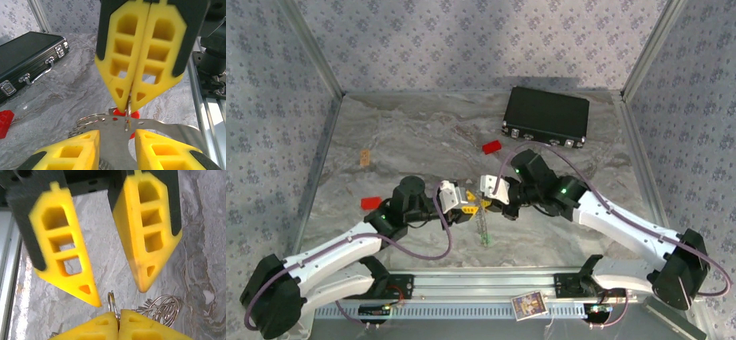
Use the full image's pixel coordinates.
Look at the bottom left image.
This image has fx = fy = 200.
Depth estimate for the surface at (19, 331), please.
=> 26.2 cm
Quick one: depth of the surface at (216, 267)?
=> 32.8 cm
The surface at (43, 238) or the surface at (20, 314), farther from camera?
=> the surface at (20, 314)
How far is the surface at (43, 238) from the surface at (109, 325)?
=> 4.7 cm
